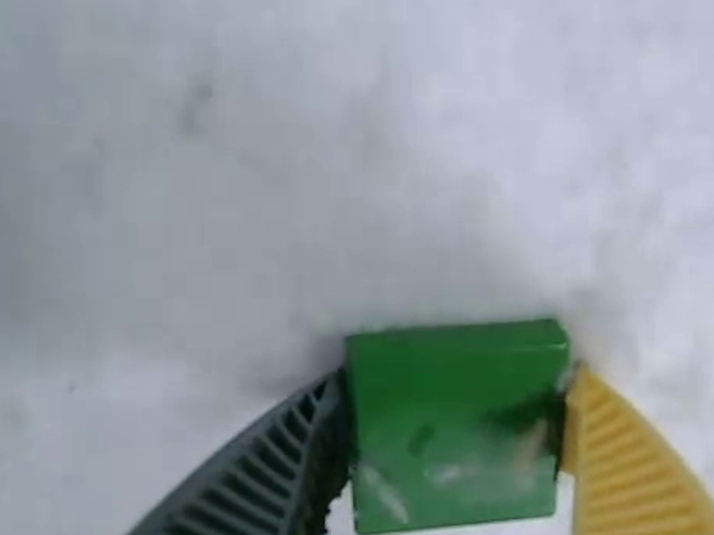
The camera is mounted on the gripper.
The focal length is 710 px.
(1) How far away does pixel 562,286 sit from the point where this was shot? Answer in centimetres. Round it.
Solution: 12 centimetres
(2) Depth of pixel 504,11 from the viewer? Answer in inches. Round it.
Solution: 4 inches
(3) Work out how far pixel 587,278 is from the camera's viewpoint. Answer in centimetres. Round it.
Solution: 12 centimetres
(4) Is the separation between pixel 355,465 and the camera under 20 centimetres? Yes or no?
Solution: yes
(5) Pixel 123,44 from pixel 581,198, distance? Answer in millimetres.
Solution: 78 millimetres
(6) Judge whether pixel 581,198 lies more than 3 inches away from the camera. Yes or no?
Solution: yes
